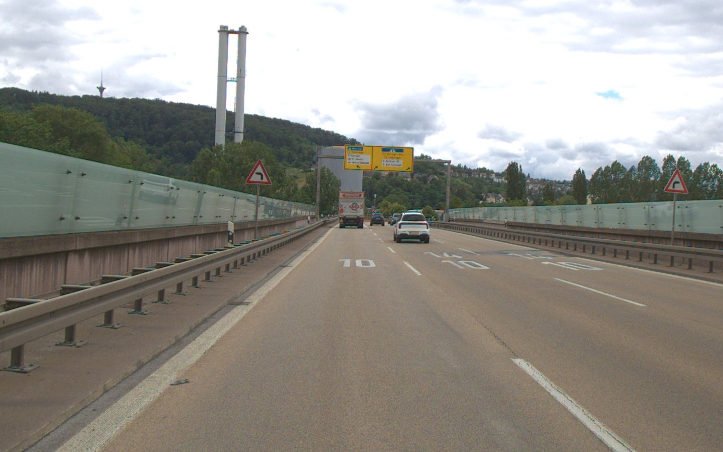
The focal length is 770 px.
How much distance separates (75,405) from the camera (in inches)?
237

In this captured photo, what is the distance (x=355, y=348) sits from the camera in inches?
357

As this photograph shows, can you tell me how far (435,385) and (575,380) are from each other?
142 centimetres

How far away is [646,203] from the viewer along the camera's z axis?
2932 cm

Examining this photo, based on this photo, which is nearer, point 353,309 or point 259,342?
point 259,342

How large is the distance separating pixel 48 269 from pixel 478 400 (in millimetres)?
6161

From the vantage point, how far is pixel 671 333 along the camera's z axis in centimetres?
1065

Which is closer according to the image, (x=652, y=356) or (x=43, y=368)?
(x=43, y=368)

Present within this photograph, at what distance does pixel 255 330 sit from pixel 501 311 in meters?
4.37

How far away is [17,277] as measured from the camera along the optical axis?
9146mm

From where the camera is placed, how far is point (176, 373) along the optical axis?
298 inches

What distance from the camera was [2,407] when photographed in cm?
576

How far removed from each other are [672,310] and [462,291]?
4.29m

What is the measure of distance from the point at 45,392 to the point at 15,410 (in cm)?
59

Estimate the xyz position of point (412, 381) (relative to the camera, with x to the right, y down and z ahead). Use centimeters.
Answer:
(48, 141, 734)

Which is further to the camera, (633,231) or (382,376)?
(633,231)

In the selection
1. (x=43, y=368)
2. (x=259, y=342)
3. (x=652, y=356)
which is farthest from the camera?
(x=259, y=342)

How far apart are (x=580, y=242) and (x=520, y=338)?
81.3 ft

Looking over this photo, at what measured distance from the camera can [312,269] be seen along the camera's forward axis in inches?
877

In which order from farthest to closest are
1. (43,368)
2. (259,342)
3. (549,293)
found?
(549,293), (259,342), (43,368)

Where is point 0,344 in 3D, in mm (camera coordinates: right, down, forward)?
(-2628, 820, 5677)

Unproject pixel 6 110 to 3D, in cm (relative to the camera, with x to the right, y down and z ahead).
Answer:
(-3384, -1047, 7400)

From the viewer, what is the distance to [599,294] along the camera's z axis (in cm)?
1583
